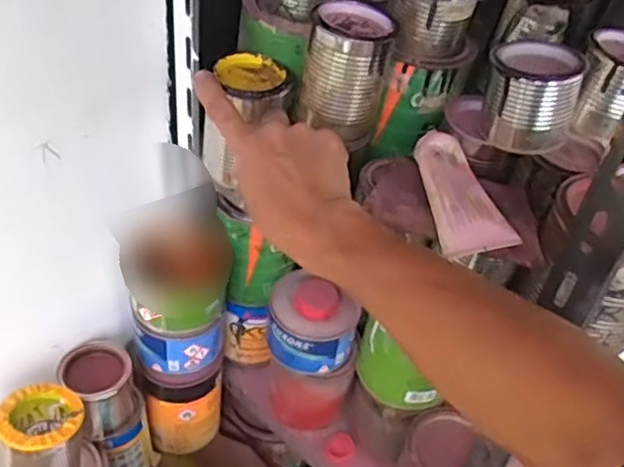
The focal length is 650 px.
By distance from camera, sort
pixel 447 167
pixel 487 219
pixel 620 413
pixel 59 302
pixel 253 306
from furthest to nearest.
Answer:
pixel 253 306 > pixel 59 302 > pixel 447 167 > pixel 487 219 > pixel 620 413

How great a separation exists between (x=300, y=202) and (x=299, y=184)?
0.65 inches

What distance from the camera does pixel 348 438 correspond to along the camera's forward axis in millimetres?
769

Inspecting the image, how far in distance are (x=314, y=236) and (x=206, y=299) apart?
0.795 feet

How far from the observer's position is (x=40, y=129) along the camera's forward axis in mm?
519

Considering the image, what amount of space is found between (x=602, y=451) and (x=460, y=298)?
4.58 inches

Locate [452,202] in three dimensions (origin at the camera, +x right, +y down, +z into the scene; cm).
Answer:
(10.9, -2.4, 50.6)

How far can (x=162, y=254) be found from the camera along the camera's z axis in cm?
63.8

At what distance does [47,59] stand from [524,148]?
382 millimetres

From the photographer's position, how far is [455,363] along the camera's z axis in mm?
388

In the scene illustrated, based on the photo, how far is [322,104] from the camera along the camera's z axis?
560 mm

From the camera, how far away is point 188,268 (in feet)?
2.124

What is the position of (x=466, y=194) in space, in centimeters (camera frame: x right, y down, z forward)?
(12.2, -3.1, 51.6)

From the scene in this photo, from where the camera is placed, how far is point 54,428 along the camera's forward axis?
0.585 m

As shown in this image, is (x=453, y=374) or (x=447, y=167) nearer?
(x=453, y=374)

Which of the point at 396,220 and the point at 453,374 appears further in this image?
the point at 396,220

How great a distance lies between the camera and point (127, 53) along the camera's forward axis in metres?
0.561

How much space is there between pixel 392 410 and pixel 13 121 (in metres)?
0.469

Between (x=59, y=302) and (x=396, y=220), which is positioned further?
(x=59, y=302)

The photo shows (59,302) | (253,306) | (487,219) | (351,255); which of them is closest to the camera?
(351,255)

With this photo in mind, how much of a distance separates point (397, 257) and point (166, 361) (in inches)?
14.31

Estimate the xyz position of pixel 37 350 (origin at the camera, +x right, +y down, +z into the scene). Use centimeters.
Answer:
(-27.3, 11.6, 64.3)

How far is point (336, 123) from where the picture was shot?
1.853 feet
